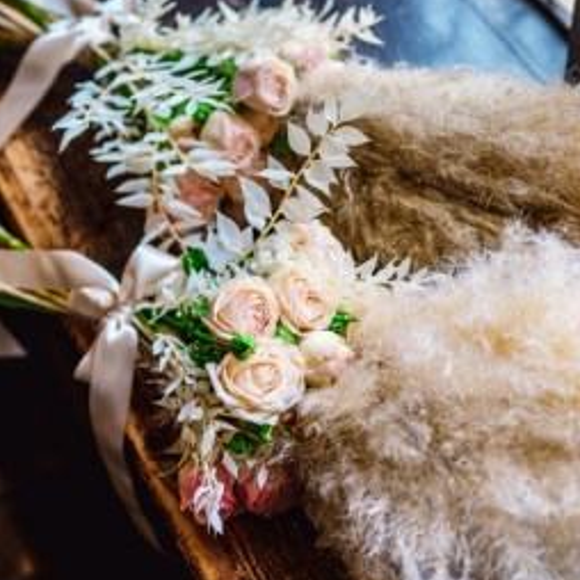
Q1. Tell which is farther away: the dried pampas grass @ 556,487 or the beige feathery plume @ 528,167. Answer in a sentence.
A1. Measured from the camera, the farther of the dried pampas grass @ 556,487 and the beige feathery plume @ 528,167 is the beige feathery plume.

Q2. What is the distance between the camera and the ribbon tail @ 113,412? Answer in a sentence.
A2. The photo places the ribbon tail @ 113,412 at a depth of 91.9 centimetres.

